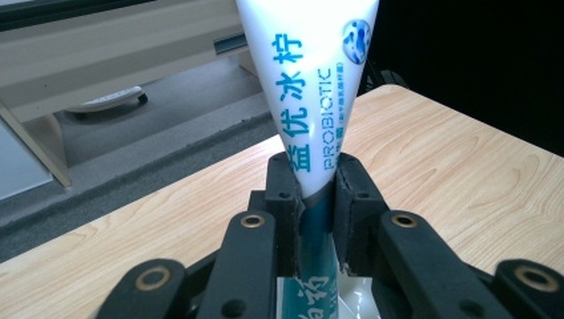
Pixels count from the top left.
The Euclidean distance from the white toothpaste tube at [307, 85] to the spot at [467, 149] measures 37.7 centimeters.
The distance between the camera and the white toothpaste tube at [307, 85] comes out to 7.9 centimeters.
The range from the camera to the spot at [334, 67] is 7.7 centimeters.
